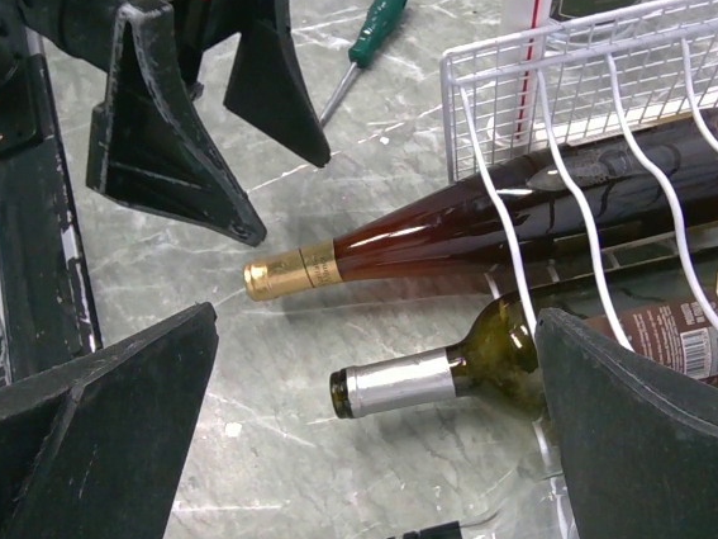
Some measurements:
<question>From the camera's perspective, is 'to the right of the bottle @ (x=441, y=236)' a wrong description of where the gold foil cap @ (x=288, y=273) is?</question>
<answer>Yes.</answer>
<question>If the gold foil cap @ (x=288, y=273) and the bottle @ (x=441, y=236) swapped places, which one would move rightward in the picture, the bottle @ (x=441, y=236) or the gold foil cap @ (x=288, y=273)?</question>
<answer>The gold foil cap.</answer>
